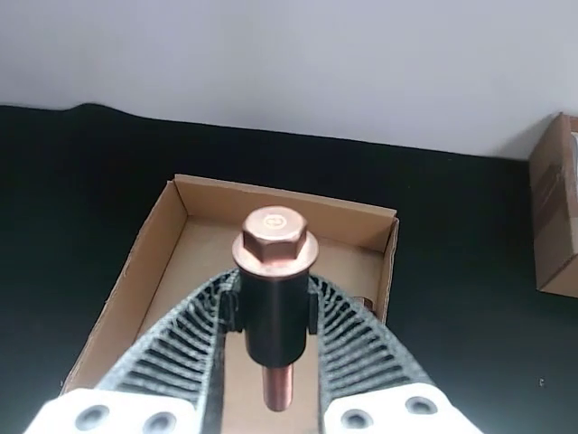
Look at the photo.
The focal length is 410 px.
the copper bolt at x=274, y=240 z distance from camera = 10.3 cm
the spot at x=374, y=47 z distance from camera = 29.0 cm
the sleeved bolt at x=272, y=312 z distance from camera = 11.4 cm
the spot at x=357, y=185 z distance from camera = 33.5 cm
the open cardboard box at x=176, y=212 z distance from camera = 30.4 cm
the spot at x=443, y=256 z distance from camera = 29.5 cm
